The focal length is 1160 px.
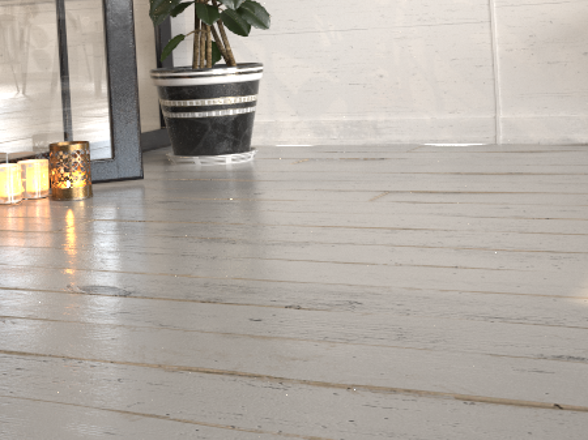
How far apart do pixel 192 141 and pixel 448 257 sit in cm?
163

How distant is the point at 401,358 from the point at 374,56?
251 centimetres

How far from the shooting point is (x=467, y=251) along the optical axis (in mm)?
2056

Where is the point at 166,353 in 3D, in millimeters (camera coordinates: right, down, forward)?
(-162, 166, 1494)

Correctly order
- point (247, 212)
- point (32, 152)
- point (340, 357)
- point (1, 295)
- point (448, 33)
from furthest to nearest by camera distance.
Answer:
point (448, 33)
point (32, 152)
point (247, 212)
point (1, 295)
point (340, 357)

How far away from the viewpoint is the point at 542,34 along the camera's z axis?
11.8 feet

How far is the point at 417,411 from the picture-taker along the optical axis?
4.11 feet

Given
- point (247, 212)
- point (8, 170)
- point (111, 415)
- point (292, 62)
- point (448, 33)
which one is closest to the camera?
point (111, 415)

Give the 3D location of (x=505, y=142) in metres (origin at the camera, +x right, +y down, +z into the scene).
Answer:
(0.66, -0.24, 3.69)

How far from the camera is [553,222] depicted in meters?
2.29

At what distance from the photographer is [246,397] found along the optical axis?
1.32 m

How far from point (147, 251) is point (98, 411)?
0.92 meters

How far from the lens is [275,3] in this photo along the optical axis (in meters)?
3.95

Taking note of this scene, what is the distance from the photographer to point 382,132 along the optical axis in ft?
12.7

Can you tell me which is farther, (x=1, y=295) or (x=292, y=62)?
(x=292, y=62)

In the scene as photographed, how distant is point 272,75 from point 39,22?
1154mm

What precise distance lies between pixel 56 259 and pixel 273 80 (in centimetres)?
197

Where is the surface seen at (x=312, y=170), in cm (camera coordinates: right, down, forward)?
(5, -14, 325)

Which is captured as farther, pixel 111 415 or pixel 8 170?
pixel 8 170

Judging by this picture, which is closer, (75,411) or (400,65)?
(75,411)

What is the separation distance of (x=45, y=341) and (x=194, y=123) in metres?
1.96

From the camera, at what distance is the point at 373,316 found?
5.38ft

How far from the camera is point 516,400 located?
1267 mm
